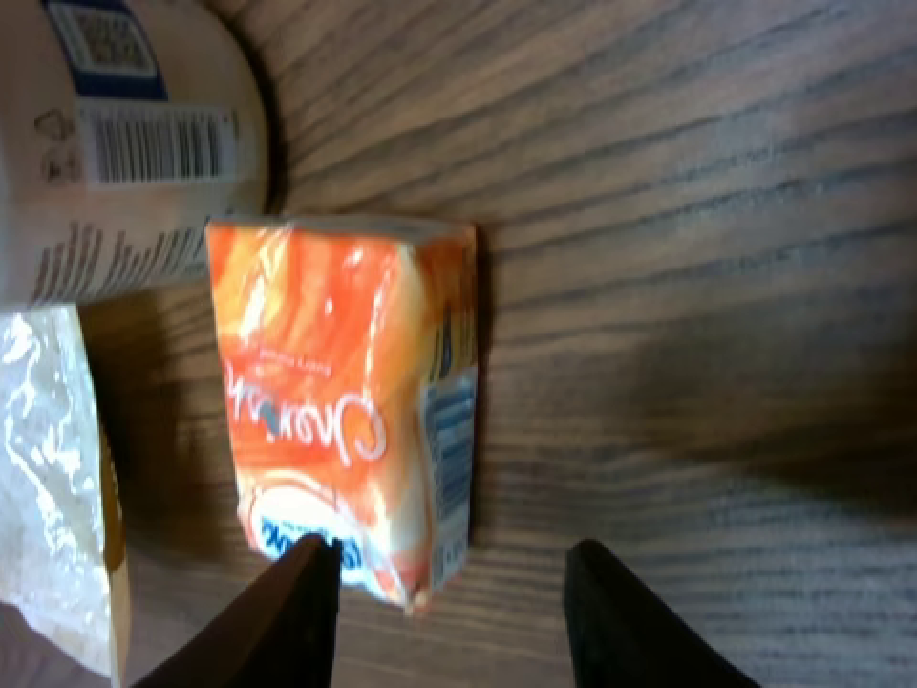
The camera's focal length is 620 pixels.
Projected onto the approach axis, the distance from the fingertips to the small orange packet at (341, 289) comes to 2.6 cm.
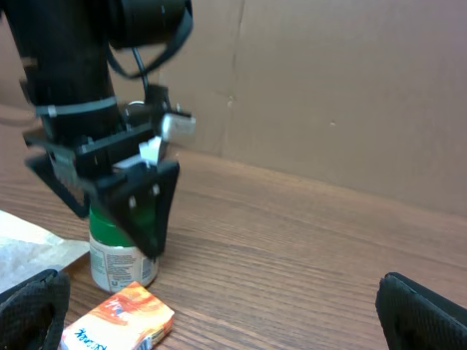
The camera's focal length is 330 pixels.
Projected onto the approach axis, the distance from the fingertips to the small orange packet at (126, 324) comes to 10.8 cm.
